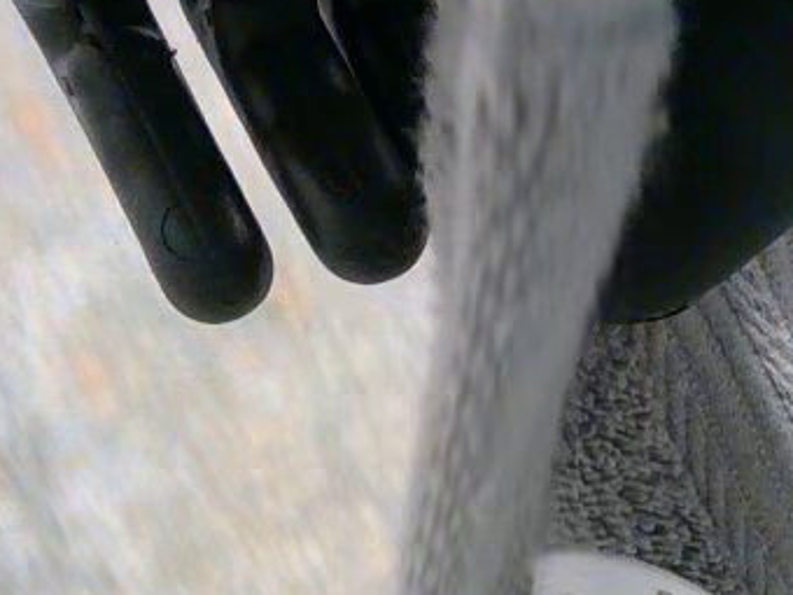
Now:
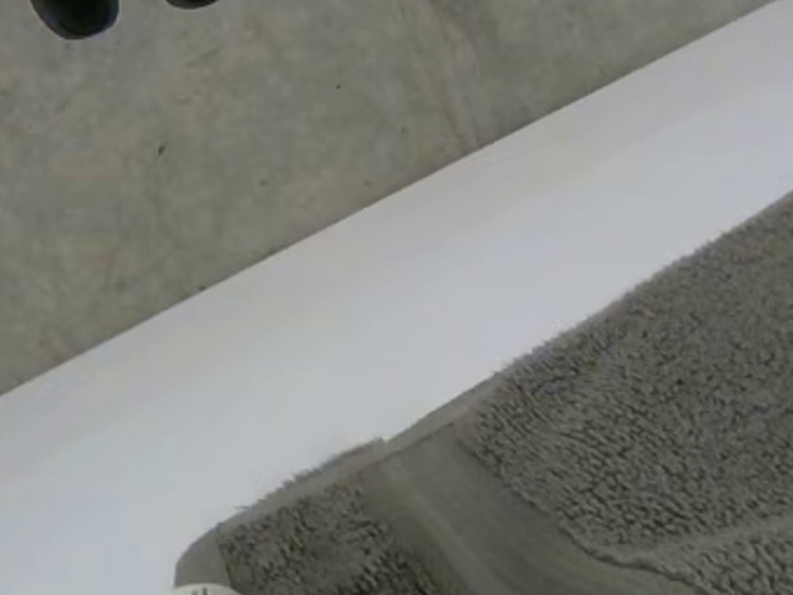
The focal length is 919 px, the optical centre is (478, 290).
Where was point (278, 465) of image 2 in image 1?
out of view
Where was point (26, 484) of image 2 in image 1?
out of view
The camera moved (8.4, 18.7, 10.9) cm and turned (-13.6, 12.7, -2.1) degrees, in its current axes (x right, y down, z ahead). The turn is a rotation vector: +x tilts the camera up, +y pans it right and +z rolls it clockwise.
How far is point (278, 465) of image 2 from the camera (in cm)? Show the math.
Match in image 1: out of view, so can't triangulate
Estimated depth ≈ 37.7 cm
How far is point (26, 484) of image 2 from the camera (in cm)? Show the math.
Match in image 1: out of view, so can't triangulate
Estimated depth ≈ 46.3 cm
